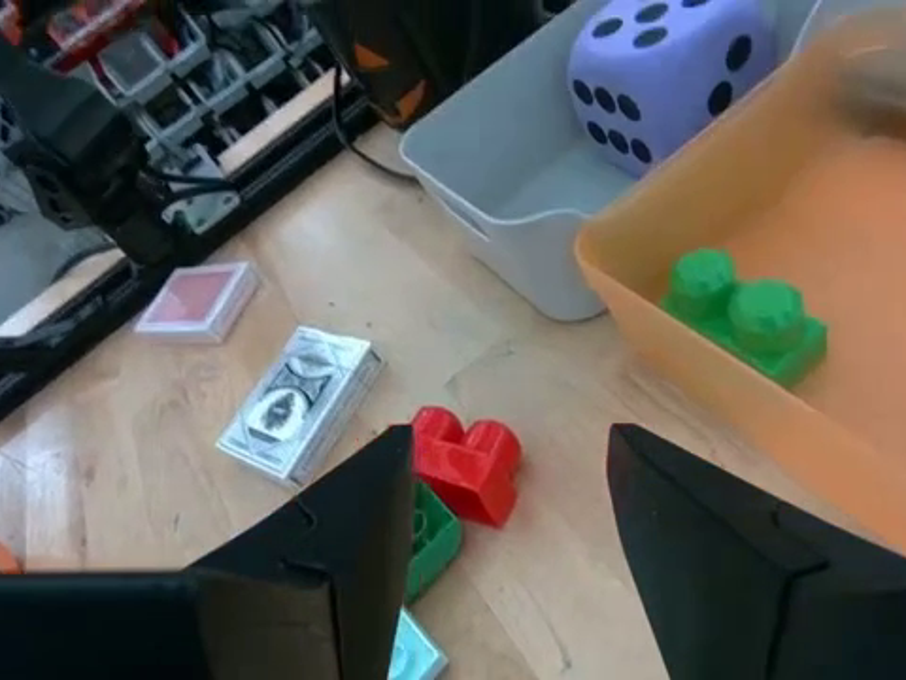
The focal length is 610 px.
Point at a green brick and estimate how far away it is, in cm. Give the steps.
Location: (748, 314)
Edges: (675, 264), (821, 358)
Size in the image = √((821 - 675)² + (358 - 264)²) = 174 px
True size ≈ 6.8 cm
Depth = focal length · true size / size in the image = 610 · 6.8 / 174 = 23.8 cm
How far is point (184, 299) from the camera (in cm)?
48.1
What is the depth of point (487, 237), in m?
0.292
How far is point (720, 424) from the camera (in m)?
0.254
